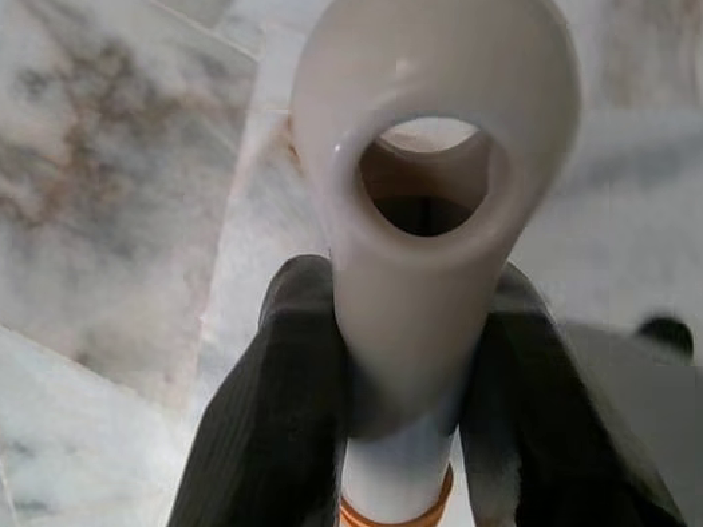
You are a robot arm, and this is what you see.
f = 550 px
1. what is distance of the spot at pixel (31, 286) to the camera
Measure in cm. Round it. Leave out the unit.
68
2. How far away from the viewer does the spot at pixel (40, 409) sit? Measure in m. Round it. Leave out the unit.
0.69
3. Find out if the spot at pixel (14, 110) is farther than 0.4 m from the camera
yes
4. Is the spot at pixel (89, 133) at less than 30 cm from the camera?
no
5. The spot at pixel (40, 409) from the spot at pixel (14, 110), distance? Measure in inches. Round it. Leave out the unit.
15
